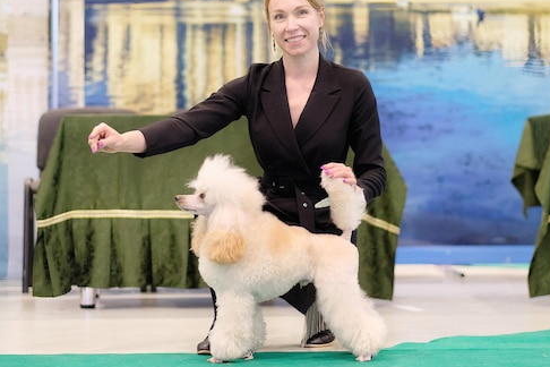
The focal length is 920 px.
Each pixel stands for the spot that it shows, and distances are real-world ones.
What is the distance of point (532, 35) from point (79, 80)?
3270 mm

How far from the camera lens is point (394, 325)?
371 cm

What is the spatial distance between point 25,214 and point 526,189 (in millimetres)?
2742

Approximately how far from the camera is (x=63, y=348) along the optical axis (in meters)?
3.16

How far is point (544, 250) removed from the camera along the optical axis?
14.1ft

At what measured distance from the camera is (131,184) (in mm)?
4224

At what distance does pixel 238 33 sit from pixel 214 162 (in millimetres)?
3975

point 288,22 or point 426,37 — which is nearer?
point 288,22

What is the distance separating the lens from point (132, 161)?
4.21 m

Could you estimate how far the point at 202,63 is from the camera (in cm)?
660

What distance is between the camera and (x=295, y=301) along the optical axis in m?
3.19

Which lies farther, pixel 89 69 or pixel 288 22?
pixel 89 69

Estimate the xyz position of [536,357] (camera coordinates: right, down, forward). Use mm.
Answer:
(820, 544, 2882)

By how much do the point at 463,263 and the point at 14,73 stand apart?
11.1ft

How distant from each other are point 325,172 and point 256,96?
0.52m

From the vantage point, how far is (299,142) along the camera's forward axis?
3.04 meters

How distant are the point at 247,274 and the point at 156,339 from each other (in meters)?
0.80

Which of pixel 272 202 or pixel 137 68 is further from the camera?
pixel 137 68

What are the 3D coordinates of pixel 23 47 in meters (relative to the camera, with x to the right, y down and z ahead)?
(-1.71, -0.92, 6.22)

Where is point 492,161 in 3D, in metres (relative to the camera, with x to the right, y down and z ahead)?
(1.56, -0.16, 6.59)

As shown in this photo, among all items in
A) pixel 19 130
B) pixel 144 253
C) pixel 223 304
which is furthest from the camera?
pixel 19 130

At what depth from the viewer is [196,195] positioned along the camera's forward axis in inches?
109

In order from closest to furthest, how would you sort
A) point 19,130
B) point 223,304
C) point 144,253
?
point 223,304
point 144,253
point 19,130
